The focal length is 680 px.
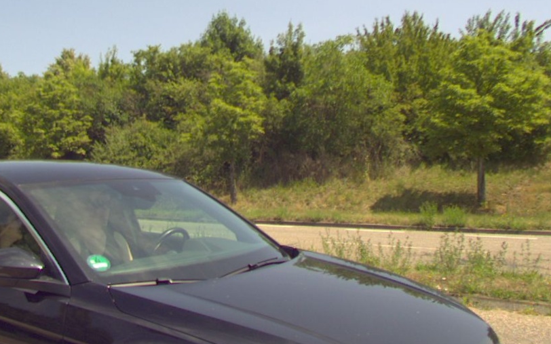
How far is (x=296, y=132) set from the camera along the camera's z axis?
99.6 ft

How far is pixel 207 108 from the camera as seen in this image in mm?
32354

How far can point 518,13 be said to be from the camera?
38.4 meters

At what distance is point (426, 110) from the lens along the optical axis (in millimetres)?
32136

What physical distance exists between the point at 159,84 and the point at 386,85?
40.6 feet

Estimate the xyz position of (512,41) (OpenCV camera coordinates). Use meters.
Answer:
(12.13, -6.74, 38.85)

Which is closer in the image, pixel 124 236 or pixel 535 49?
pixel 124 236

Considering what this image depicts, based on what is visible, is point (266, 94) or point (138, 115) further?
point (138, 115)

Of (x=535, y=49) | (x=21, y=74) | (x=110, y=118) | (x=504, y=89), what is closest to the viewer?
(x=504, y=89)

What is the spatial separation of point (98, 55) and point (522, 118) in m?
24.1

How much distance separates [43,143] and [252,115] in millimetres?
10575

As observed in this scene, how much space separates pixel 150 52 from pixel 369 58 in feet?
36.0

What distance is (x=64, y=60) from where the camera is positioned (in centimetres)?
5190

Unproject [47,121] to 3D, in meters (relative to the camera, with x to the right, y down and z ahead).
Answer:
(-11.38, -2.43, 32.49)

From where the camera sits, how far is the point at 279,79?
32.8 m

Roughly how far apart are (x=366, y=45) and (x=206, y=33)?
10.3m

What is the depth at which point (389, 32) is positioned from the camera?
35.1m

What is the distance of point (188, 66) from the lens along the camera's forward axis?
35239mm

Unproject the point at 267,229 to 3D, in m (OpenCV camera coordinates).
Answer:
(-0.06, 0.31, 3.79)

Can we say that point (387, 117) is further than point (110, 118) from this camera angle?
No

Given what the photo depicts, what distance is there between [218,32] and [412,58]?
1250 cm

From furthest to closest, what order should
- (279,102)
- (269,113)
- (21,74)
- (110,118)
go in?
(21,74)
(110,118)
(279,102)
(269,113)

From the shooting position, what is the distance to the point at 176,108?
34.4 meters
